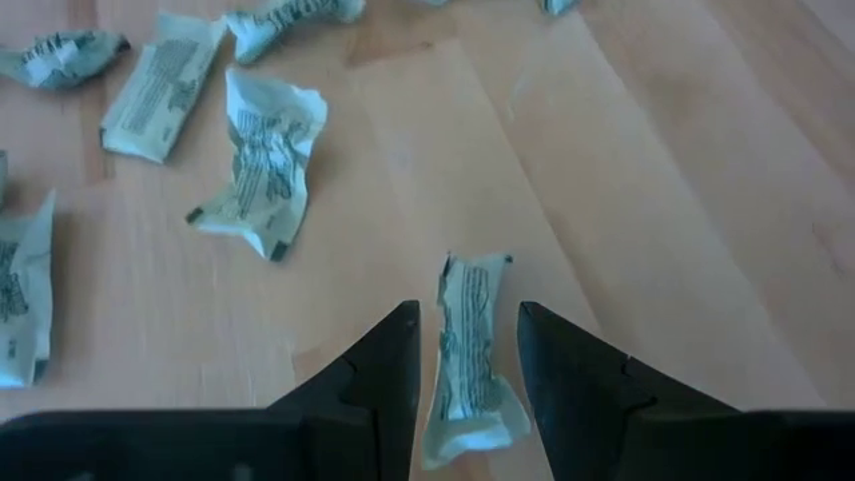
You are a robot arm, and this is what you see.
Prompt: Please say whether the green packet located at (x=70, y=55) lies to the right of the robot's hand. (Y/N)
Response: N

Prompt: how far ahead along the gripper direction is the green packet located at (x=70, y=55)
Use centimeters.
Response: It's 7.0 centimetres.

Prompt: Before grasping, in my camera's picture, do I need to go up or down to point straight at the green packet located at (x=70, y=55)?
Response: Shift up.

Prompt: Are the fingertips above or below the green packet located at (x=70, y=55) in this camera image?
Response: In the camera image, the fingertips are below the green packet located at (x=70, y=55).

